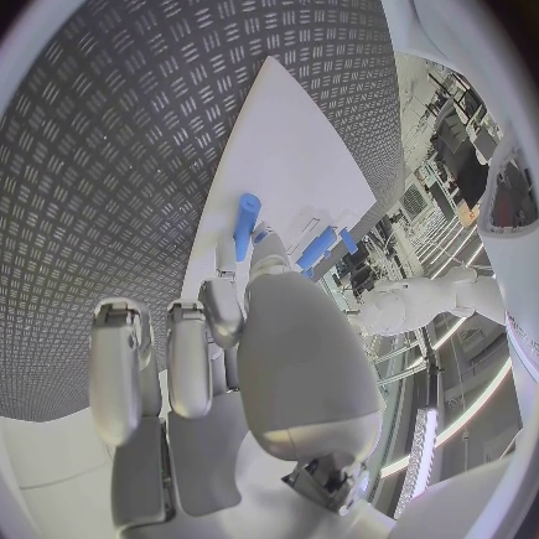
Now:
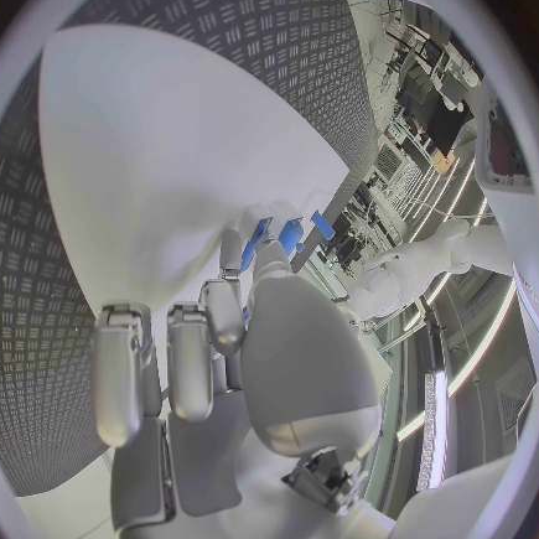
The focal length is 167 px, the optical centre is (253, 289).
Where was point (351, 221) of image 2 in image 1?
[369, 251]
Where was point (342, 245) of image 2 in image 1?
[357, 272]
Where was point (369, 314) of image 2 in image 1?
[375, 329]
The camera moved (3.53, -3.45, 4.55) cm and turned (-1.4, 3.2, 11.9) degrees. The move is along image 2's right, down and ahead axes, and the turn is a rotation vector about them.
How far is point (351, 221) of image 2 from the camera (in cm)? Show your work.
Same point in image 1: (369, 251)
Lens distortion: too large to triangulate
Estimated depth ≈ 161.8 cm
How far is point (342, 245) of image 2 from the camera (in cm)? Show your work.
Same point in image 1: (357, 272)
Lens distortion: too large to triangulate
Estimated depth ≈ 168.2 cm
